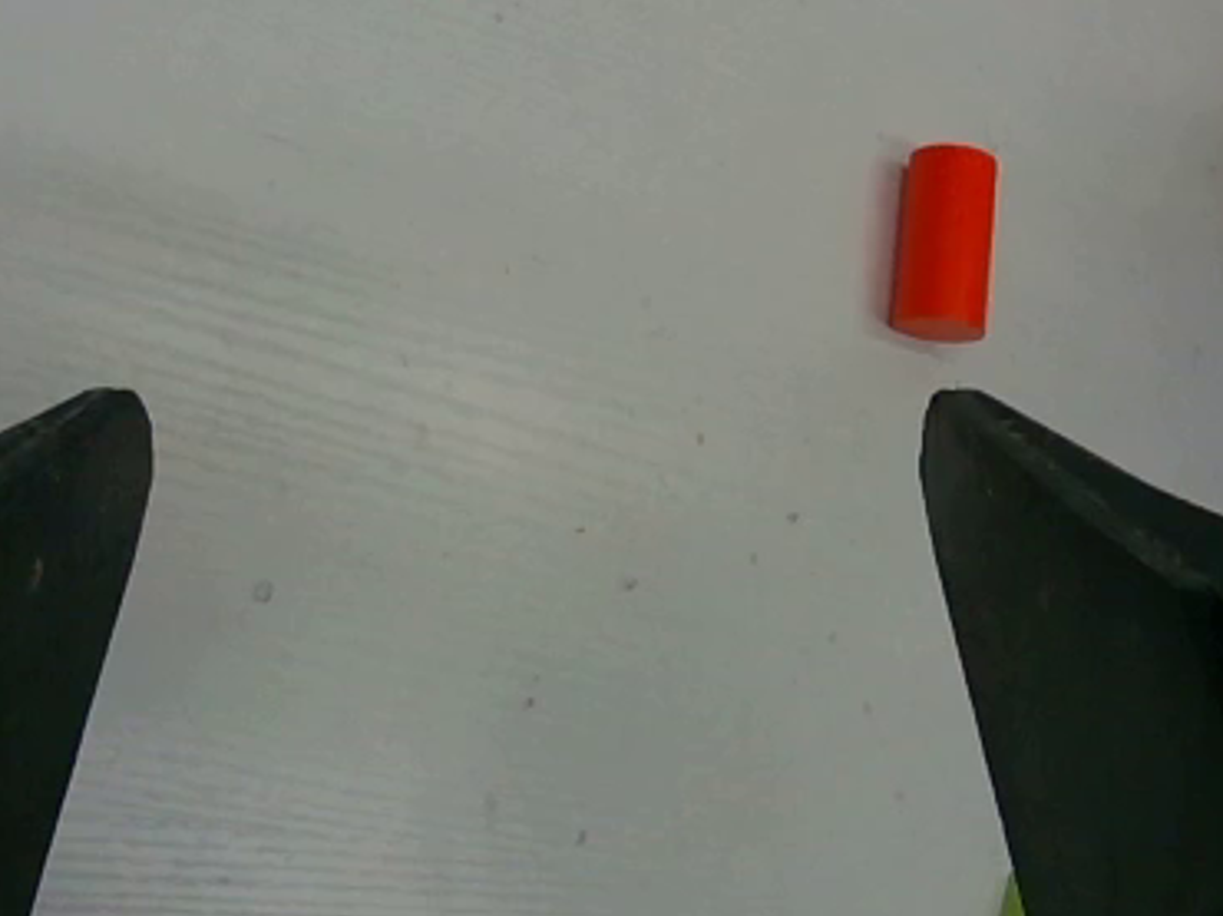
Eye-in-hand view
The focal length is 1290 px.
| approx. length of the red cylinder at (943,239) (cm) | 5.4 |
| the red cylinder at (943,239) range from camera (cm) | 34.4 |
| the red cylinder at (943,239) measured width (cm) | 2.6 |
